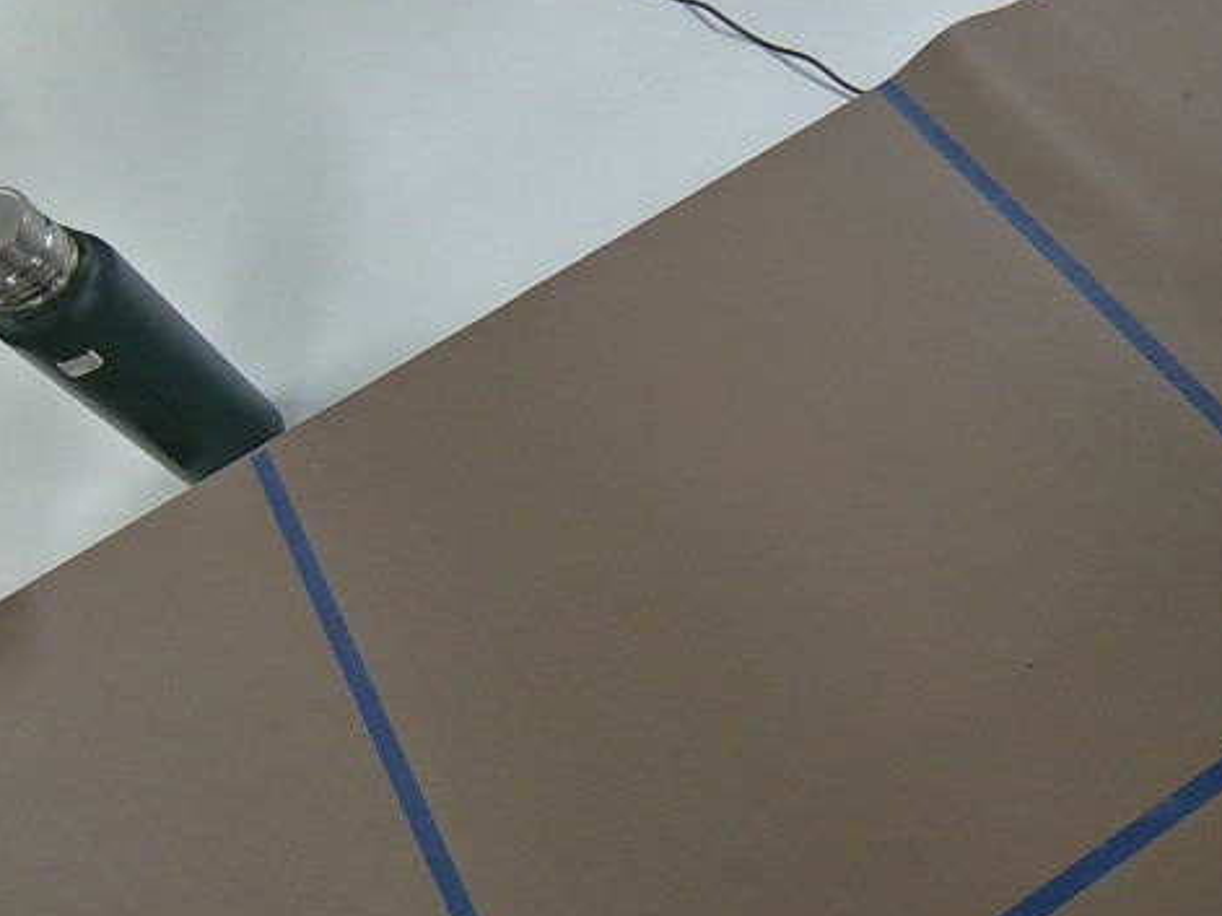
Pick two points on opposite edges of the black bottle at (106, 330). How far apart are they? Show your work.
Actual span: about 6.8 cm
Endpoints: (56, 383), (150, 286)
Span in pixels = sqrt((150 - 56)^2 + (383 - 286)^2) = 135 px
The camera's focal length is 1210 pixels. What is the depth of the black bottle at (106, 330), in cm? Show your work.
Depth = focal length * actual span / span in pixels = 1210 * 6.8 / 135 = 60.9 cm
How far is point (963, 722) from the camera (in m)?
0.514
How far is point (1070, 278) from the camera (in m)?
0.609
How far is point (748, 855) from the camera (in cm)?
50.2
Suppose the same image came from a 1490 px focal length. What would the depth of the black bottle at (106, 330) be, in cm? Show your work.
Depth = focal length * actual span / span in pixels = 1490 * 6.8 / 135 = 75.1 cm
